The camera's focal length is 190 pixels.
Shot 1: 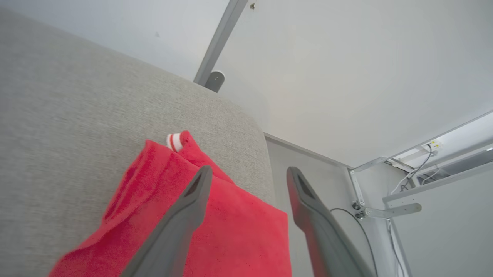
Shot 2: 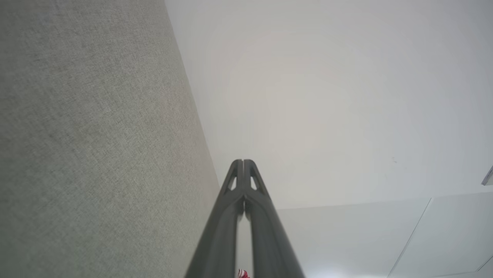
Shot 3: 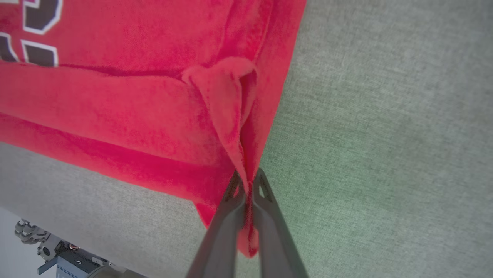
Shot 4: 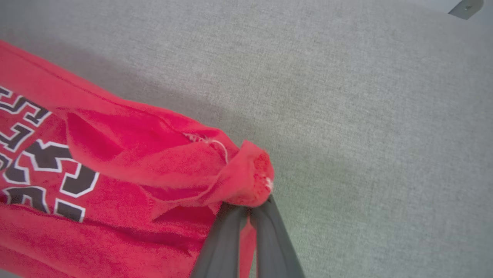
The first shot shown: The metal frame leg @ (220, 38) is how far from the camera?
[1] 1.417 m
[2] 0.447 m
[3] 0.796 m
2
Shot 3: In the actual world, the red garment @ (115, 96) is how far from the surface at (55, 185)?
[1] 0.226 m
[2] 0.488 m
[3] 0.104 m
3
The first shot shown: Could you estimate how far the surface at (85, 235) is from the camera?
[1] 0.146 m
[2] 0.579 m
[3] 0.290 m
1
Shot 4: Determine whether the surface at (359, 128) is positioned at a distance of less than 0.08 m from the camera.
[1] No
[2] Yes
1
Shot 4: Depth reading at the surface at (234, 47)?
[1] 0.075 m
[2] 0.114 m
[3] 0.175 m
3
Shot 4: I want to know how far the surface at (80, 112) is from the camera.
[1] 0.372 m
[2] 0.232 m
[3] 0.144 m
3
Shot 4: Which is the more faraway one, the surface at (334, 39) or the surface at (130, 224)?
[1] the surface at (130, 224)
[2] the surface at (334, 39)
2
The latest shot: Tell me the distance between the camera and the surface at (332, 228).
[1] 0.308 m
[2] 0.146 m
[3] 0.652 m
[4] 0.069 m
2
